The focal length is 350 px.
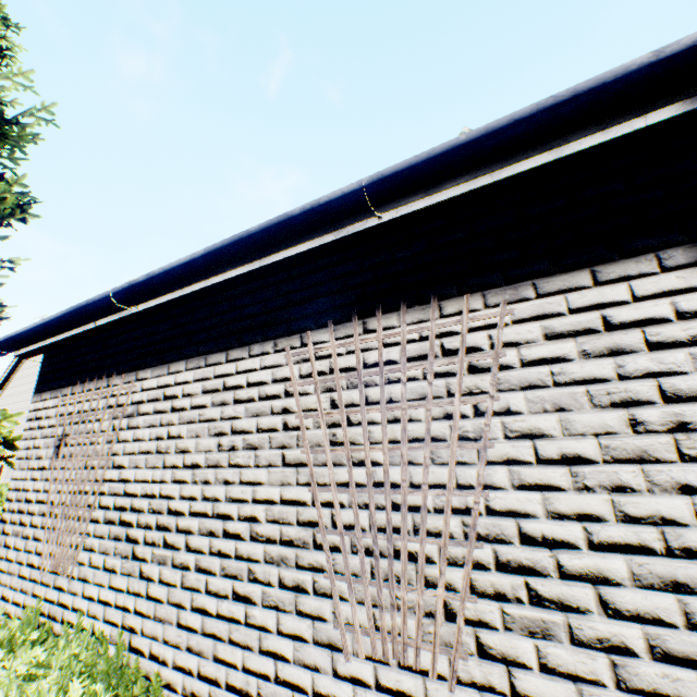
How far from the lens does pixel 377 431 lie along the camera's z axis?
2.07 meters

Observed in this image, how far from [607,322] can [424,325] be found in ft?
2.92

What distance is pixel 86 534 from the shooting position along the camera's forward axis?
10.6ft

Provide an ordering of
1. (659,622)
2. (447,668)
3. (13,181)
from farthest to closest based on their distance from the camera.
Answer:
(13,181), (447,668), (659,622)

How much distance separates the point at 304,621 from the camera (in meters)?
1.99

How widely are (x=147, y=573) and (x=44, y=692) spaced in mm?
743

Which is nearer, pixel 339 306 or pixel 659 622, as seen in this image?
pixel 659 622

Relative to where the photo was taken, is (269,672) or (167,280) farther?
(167,280)

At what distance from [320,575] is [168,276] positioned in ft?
8.23

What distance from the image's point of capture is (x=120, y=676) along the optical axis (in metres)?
2.14

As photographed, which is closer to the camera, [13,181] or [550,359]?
[550,359]

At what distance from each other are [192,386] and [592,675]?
301 centimetres

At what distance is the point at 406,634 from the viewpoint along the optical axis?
5.56ft

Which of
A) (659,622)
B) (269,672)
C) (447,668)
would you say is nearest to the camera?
(659,622)

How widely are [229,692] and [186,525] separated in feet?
3.40

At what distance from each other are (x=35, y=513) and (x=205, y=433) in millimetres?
2683

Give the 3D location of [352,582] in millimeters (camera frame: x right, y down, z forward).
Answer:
(21, 1273, 1898)

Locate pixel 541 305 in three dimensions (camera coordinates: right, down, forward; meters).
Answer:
(1.00, -0.22, 1.81)

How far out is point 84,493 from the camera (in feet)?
11.1

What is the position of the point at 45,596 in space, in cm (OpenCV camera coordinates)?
(-286, 234, 329)

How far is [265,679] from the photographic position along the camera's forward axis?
6.62 ft

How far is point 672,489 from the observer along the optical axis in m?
1.39

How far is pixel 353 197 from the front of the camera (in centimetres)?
209
